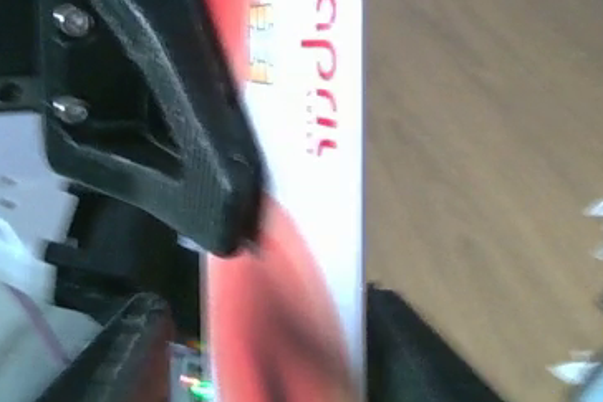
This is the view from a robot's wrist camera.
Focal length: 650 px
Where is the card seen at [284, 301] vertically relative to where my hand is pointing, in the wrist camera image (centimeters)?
1.0 up
